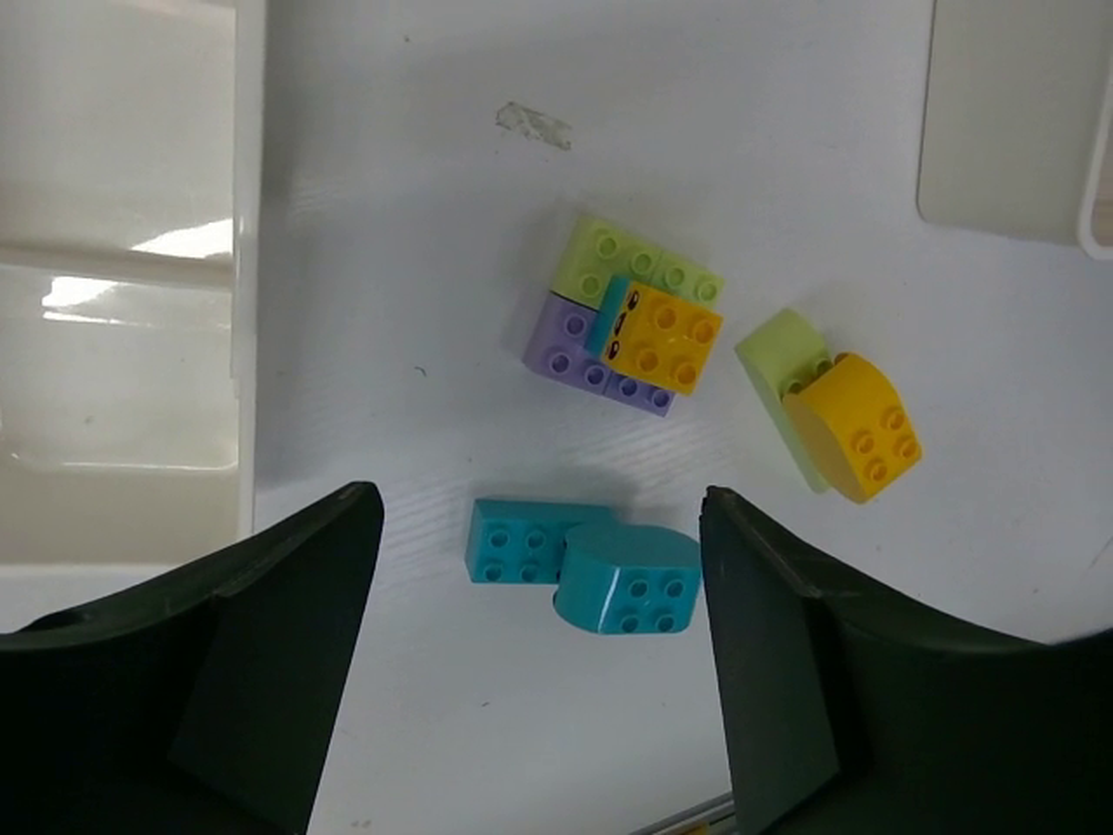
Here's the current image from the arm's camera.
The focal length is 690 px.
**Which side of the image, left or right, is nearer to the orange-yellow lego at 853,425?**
right

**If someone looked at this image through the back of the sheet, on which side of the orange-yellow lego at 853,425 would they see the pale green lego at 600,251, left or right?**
right

